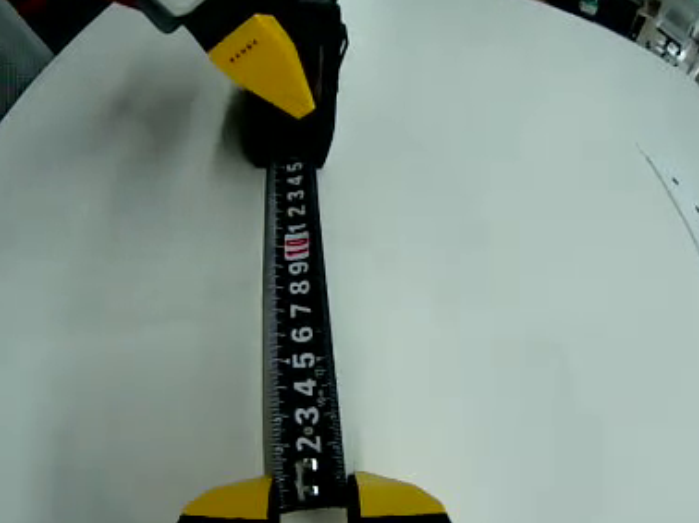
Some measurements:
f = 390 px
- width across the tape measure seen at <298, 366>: 2.2 cm
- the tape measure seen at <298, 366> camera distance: 13.0 cm
